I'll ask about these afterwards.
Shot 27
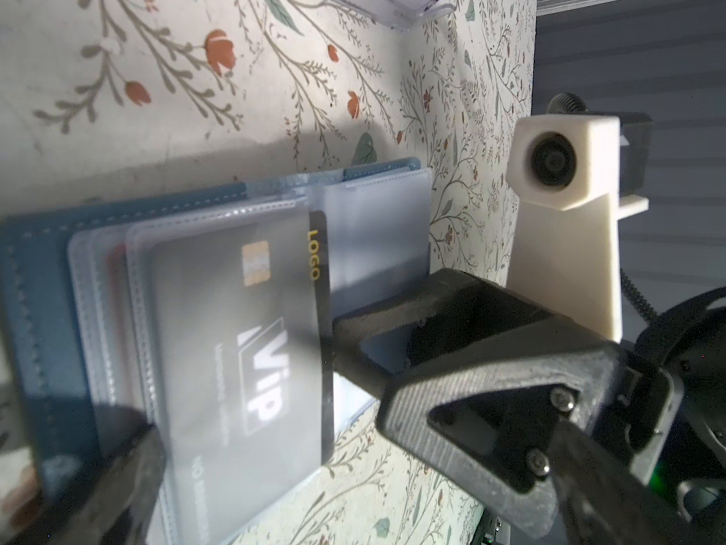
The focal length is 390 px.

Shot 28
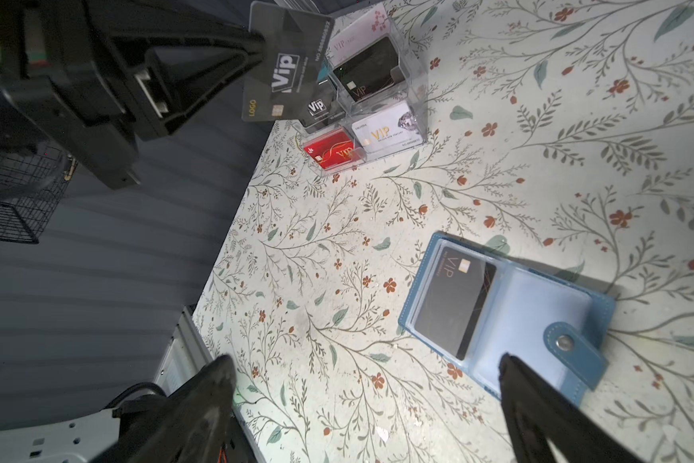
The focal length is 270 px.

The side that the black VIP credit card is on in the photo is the right.
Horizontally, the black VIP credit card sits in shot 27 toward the left.
